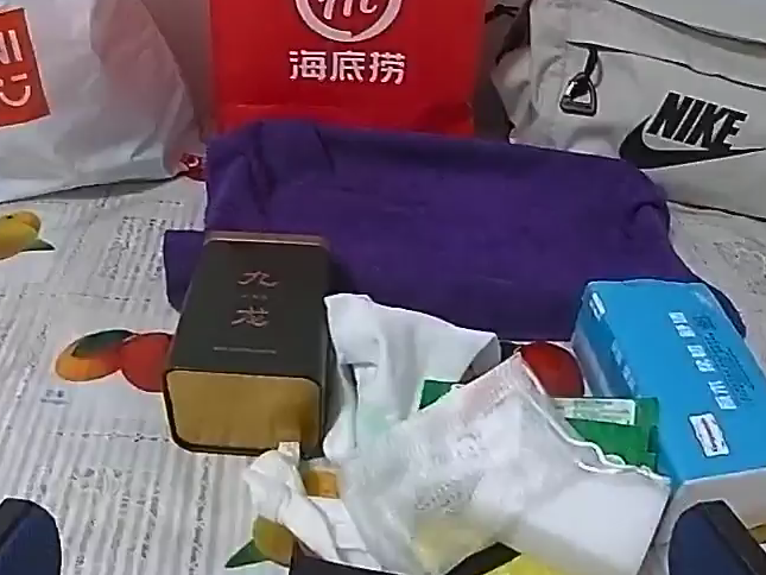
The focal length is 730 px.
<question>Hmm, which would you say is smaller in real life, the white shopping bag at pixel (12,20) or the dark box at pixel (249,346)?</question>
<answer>The dark box</answer>
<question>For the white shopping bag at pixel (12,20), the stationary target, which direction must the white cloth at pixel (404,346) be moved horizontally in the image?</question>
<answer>Left</answer>
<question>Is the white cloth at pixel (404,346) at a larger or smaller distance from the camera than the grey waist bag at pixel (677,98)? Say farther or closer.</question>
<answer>Closer</answer>
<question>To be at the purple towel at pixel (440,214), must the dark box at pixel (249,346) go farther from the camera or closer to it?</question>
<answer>Farther</answer>
